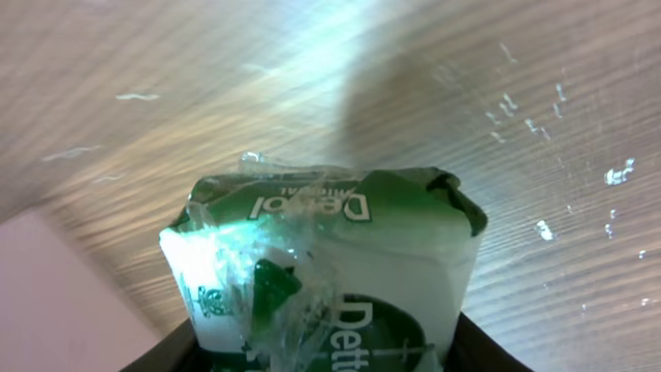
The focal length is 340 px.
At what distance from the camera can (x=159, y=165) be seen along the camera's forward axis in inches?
8.23

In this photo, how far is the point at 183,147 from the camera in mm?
201

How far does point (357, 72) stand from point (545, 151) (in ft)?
0.35

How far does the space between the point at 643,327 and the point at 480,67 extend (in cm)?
20.2

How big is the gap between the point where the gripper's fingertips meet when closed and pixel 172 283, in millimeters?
199

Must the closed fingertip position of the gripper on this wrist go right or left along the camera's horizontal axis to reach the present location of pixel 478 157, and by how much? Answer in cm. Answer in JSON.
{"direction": "right", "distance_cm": 8.2}

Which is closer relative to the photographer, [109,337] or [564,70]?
[564,70]

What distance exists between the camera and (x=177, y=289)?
0.25 meters

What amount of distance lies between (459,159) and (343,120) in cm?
6.7

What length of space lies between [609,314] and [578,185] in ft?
0.33

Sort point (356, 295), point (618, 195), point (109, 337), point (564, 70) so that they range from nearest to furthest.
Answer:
point (356, 295)
point (564, 70)
point (618, 195)
point (109, 337)

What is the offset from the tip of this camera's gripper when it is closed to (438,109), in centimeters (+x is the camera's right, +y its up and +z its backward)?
(5.7, 7.4, -7.8)

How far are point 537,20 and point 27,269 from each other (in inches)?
12.67

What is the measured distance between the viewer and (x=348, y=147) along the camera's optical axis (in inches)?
7.39

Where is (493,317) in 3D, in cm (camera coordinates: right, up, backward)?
(11.2, -9.0, -22.6)

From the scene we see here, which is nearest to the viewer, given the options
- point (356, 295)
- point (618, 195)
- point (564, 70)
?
point (356, 295)

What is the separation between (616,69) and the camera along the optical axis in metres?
0.15

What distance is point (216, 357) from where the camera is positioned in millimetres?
67

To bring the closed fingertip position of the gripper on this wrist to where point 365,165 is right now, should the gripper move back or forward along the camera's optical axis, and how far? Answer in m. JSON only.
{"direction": "forward", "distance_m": 0.096}

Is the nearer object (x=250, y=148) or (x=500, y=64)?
(x=500, y=64)

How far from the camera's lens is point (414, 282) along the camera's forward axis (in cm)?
6.0

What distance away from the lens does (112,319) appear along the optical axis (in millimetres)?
247

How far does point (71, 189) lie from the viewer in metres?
0.23

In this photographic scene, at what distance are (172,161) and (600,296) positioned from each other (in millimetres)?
279

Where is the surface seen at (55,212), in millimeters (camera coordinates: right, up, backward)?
(-194, -20, -237)

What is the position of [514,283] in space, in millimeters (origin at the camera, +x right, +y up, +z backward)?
(119, -63, -212)

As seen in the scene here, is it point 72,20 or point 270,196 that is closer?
point 270,196
